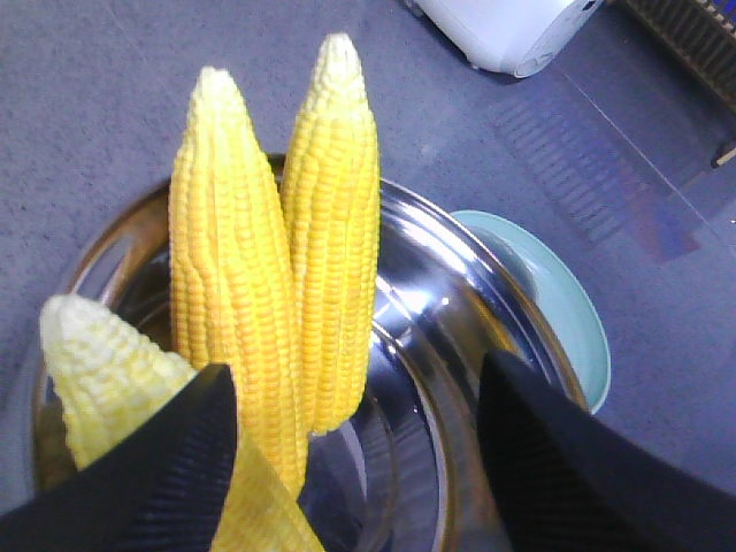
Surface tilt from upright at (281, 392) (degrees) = 50 deg
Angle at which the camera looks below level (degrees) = 44 deg
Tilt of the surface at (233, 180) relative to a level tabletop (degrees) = 32 deg
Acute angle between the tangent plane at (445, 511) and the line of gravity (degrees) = 58 deg
